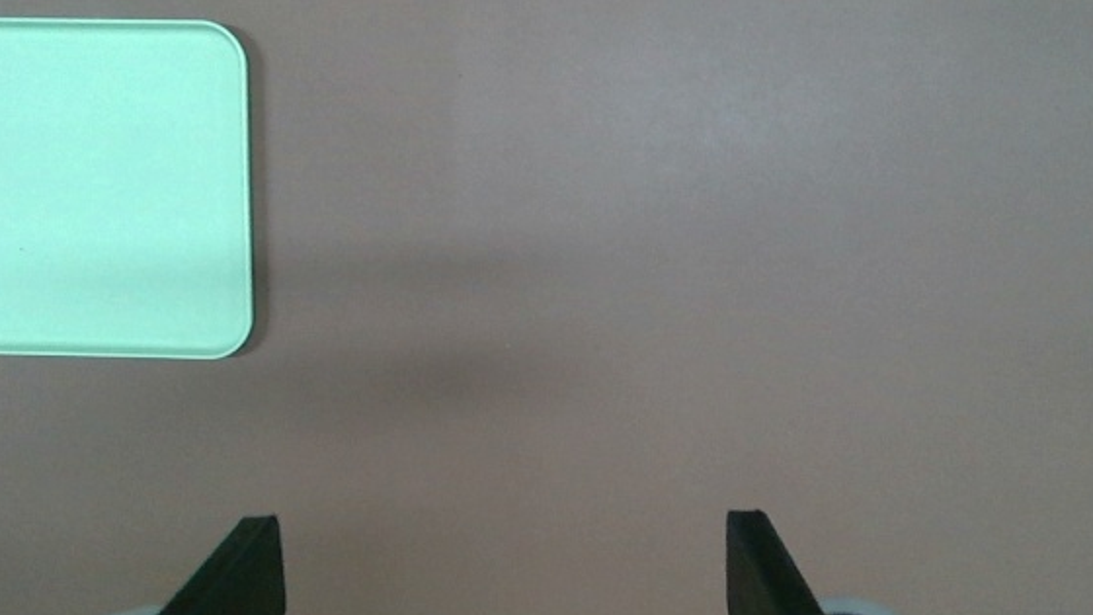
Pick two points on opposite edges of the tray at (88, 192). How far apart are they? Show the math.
Real size ≈ 26.4 cm
Edge pixels: (88, 22), (88, 354)
Size in the image = 354 - 22 = 332 px
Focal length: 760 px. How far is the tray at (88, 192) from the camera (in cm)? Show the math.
Distance = focal length · real size / size in the image = 760 · 26.4 / 332 = 60.4 cm
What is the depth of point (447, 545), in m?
0.622
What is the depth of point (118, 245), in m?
0.600
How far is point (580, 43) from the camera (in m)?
0.577
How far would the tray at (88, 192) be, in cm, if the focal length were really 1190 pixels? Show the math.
Distance = focal length · real size / size in the image = 1190 · 26.4 / 332 = 94.6 cm
